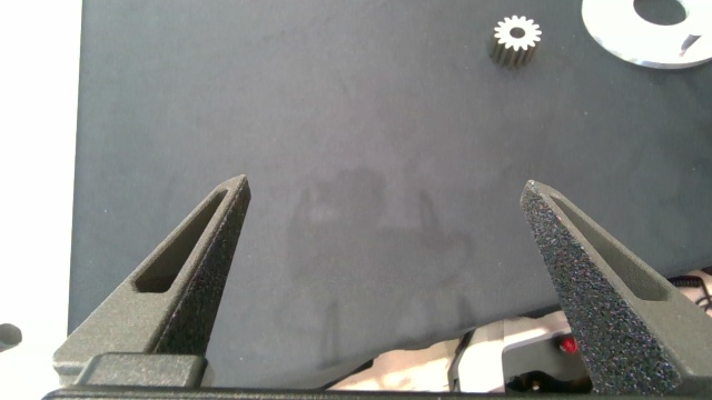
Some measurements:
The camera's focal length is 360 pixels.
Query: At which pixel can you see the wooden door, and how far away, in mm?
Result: wooden door not visible
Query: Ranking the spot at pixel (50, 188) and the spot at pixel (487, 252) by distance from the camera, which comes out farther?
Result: spot at pixel (50, 188)
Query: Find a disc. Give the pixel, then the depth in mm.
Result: (623, 27), 351 mm
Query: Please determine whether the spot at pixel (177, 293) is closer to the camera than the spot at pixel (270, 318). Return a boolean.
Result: true
